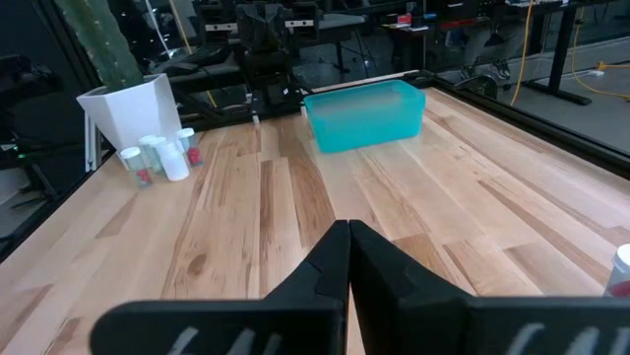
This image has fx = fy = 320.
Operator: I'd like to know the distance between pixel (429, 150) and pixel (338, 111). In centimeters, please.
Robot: ~18.7 cm
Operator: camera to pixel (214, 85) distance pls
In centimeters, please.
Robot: ~100.4 cm
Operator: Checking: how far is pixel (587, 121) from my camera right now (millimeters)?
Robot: ~2272 mm
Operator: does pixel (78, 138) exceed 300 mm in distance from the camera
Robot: Yes
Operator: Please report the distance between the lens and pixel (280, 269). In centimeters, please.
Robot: ~29.8 cm
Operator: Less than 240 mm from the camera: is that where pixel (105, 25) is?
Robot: No
